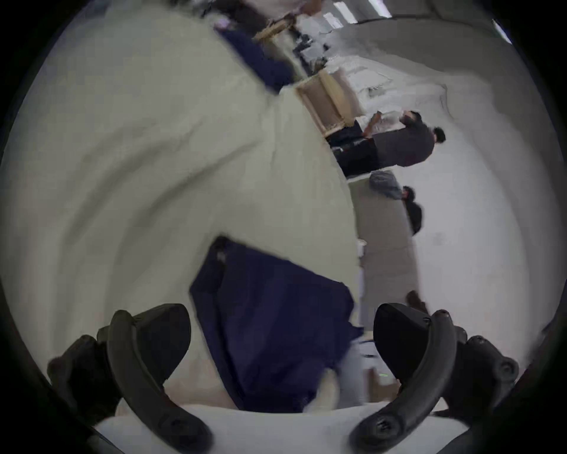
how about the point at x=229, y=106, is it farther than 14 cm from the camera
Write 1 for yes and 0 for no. 1
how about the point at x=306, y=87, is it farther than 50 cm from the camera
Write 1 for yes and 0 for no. 1
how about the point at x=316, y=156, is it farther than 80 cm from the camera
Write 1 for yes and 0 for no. 0
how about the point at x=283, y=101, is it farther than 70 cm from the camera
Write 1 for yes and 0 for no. 0
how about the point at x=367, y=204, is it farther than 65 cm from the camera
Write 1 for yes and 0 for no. 1
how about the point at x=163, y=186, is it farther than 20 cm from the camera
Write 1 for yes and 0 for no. 0
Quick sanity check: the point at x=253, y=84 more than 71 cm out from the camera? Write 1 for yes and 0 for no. 0
